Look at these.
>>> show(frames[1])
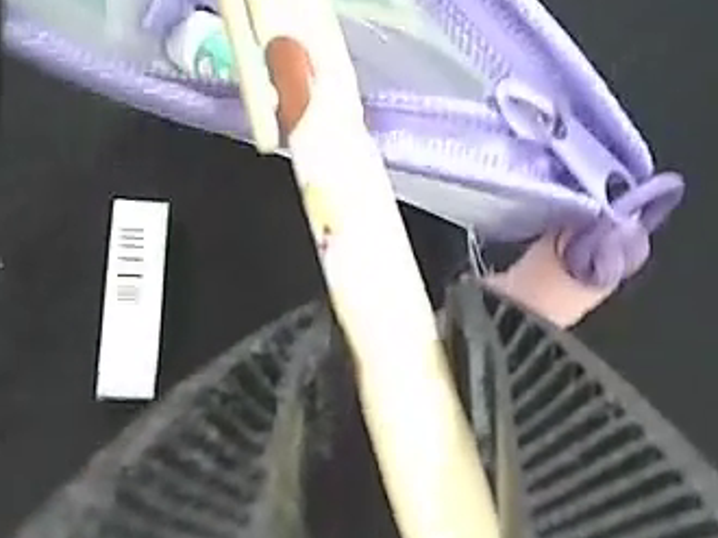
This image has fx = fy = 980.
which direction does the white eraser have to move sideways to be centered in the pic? right
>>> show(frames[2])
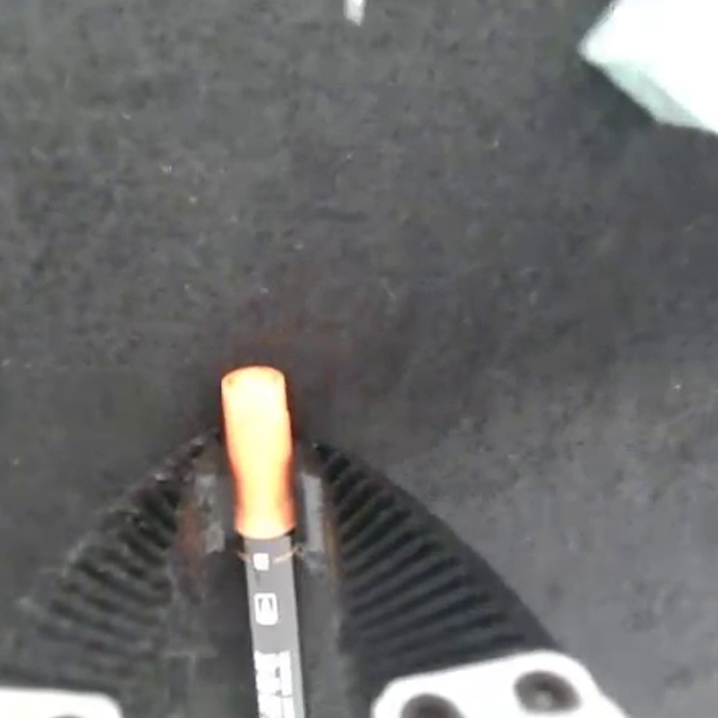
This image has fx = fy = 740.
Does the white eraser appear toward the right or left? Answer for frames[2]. right
